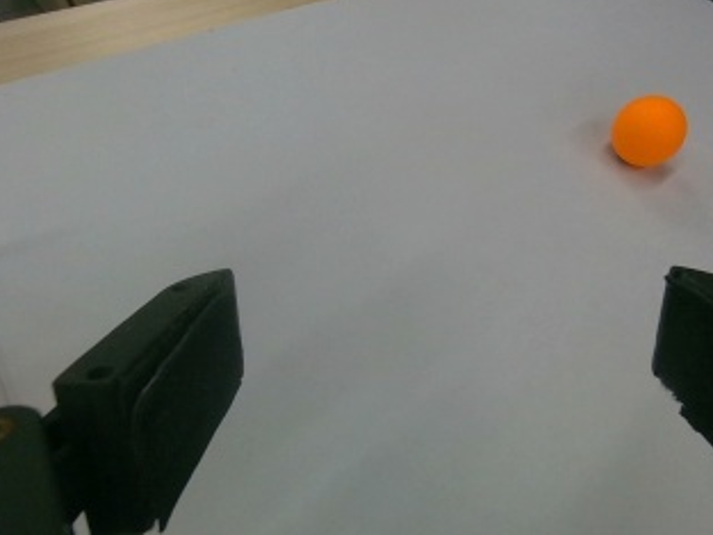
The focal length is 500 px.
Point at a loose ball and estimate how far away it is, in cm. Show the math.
Location: (648, 130)
Edge pixels: (648, 94), (648, 169)
Span in the image = 169 - 94 = 75 px
Actual span: about 4.1 cm
Distance from the camera = focal length * actual span / span in the image = 500 * 4.1 / 75 = 27.3 cm
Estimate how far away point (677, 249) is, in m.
0.263
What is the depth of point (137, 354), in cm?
6.3
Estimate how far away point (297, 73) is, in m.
0.307
